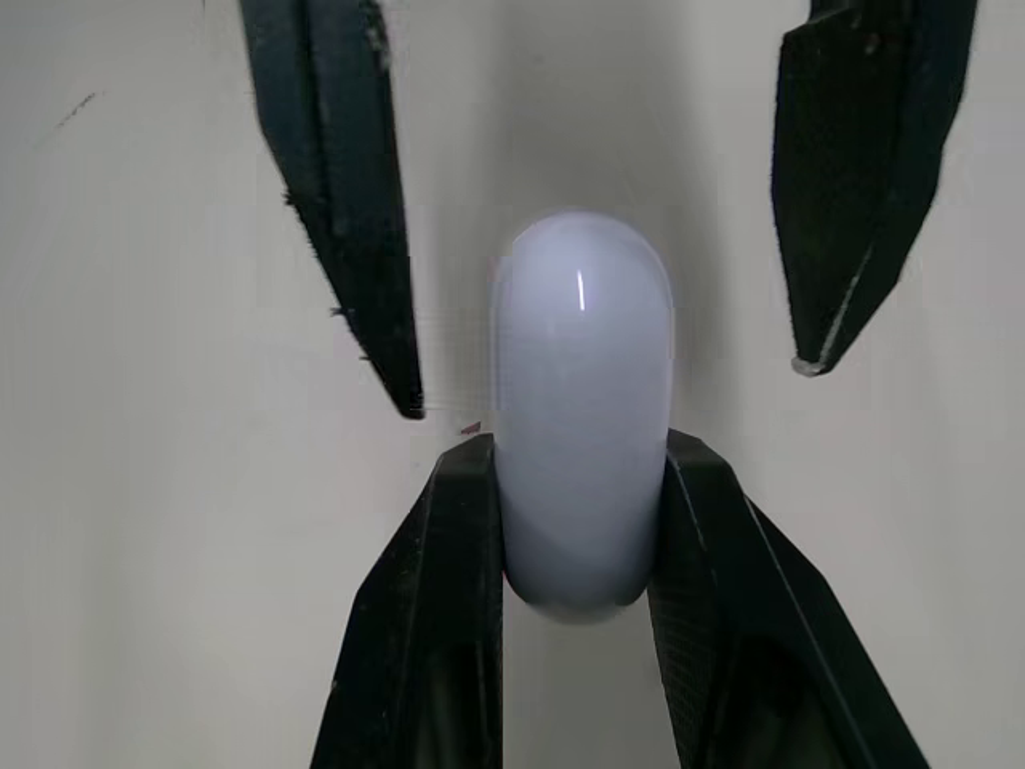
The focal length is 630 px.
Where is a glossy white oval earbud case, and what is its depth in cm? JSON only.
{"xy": [582, 303], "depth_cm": 7.0}
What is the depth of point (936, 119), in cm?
7.6
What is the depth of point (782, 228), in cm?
9.8
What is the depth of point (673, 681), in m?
0.071
